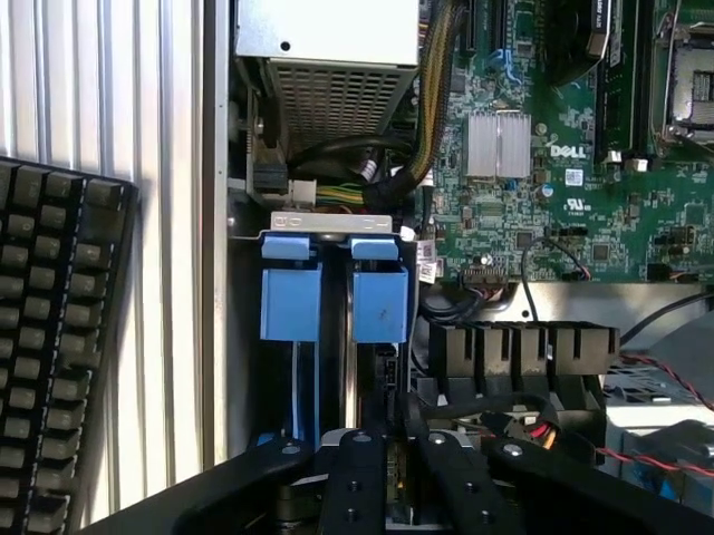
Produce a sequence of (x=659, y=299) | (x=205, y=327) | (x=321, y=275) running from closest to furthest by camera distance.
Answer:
(x=205, y=327)
(x=321, y=275)
(x=659, y=299)

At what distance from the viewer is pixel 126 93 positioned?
305 millimetres

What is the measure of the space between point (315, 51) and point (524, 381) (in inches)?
7.51

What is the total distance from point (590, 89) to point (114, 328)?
376 millimetres

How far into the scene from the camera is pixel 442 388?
0.235 metres

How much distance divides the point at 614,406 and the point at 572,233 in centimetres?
12.2

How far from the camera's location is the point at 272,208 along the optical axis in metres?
0.204

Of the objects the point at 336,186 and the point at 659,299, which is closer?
the point at 336,186

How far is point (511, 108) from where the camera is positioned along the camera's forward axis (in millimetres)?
305

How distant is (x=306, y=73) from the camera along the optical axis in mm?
158

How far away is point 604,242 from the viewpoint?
1.039ft

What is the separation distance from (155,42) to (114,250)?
0.149 m

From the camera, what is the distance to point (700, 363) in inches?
10.11

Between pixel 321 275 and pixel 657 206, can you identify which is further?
pixel 657 206

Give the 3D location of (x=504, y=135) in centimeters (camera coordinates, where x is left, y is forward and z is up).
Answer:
(-10.1, 29.7, 9.3)

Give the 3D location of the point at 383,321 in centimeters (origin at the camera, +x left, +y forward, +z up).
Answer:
(-1.0, 16.4, -1.8)

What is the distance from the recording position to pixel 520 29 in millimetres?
304

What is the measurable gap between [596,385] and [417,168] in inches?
6.02

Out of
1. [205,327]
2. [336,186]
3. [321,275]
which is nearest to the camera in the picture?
[205,327]

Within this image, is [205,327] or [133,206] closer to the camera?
[205,327]

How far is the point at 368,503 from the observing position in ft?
0.260

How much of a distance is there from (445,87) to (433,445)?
0.589ft

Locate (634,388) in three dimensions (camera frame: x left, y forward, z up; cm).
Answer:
(-17.3, 27.0, -7.2)
